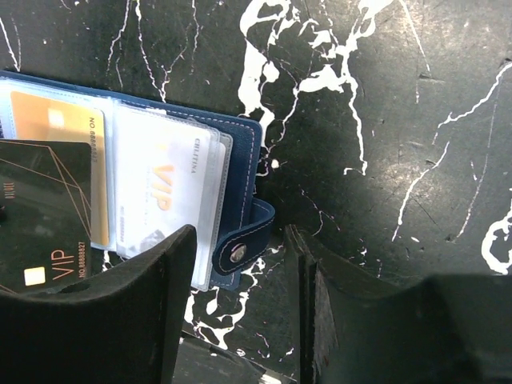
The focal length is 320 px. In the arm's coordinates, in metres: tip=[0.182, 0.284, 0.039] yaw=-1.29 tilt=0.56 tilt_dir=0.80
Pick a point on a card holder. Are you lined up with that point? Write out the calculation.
Card holder: pixel (244, 218)
Spot straight below the gripper: (239, 230)
Error right in the picture ≈ -0.003 m
Error up in the picture ≈ -0.003 m
Picture right, in the arm's axes = (cos(yaw), sin(yaw)) = (cos(-1.29), sin(-1.29)) = (0.277, -0.961)
Picture up, in the arm's axes = (-sin(yaw), cos(yaw)) = (0.961, 0.277)
Move = error right · picture right + error up · picture up = -0.003 · (0.277, -0.961) + (-0.003) · (0.961, 0.277) = (-0.004, 0.002) m
Target = tip + move = (0.182, 0.284) + (-0.004, 0.002) = (0.178, 0.286) m
Distance to move = √((-0.004)² + 0.002²) = 0.004 m
Lined up (within 0.02 m)? 0.004 < 0.02, so yes
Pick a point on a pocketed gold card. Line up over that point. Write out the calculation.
Pocketed gold card: pixel (43, 119)
Spot straight below the gripper: (239, 230)
Error right in the picture ≈ -0.113 m
Error up in the picture ≈ 0.044 m
Picture right, in the arm's axes = (cos(yaw), sin(yaw)) = (cos(-1.29), sin(-1.29)) = (0.277, -0.961)
Picture up, in the arm's axes = (-sin(yaw), cos(yaw)) = (0.961, 0.277)
Move = error right · picture right + error up · picture up = -0.113 · (0.277, -0.961) + 0.044 · (0.961, 0.277) = (0.011, 0.121) m
Target = tip + move = (0.182, 0.284) + (0.011, 0.121) = (0.193, 0.405) m
Distance to move = √(0.011² + 0.121²) = 0.121 m
Lined up to begin with (within 0.02 m)? 0.121 ≥ 0.02, so no
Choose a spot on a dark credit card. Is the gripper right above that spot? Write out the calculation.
Dark credit card: pixel (45, 175)
Spot straight below the gripper: (239, 230)
Error right in the picture ≈ -0.086 m
Error up in the picture ≈ 0.025 m
Picture right, in the arm's axes = (cos(yaw), sin(yaw)) = (cos(-1.29), sin(-1.29)) = (0.277, -0.961)
Picture up, in the arm's axes = (-sin(yaw), cos(yaw)) = (0.961, 0.277)
Move = error right · picture right + error up · picture up = -0.086 · (0.277, -0.961) + 0.025 · (0.961, 0.277) = (0.000, 0.090) m
Target = tip + move = (0.182, 0.284) + (0.000, 0.090) = (0.182, 0.374) m
Distance to move = √(0.000² + 0.090²) = 0.090 m
Lined up (within 0.02 m)? 0.090 ≥ 0.02, so no
